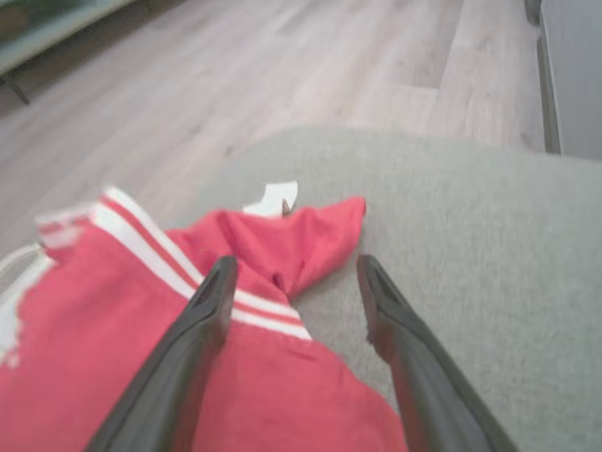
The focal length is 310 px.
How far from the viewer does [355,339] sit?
0.582 feet

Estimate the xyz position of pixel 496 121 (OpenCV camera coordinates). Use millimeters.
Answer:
(606, -323, 960)

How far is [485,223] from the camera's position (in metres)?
0.23

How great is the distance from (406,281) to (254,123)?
1.03 m

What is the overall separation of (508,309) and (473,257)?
0.134 feet

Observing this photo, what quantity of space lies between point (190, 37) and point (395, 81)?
1.38 m

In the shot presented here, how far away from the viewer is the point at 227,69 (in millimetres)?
1485

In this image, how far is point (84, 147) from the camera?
3.725ft

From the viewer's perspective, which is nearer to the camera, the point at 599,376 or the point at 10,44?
the point at 599,376

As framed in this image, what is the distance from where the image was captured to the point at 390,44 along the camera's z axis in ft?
4.85

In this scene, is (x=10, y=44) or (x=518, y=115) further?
(x=10, y=44)

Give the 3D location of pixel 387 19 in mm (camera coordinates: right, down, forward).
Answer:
(478, -1147, 1731)

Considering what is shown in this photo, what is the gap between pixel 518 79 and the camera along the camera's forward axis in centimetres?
112.9

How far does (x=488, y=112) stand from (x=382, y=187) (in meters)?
0.96

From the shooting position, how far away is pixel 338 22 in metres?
1.78

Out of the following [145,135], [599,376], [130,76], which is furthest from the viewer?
[130,76]

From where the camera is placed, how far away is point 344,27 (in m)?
1.70

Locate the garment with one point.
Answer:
(82,351)
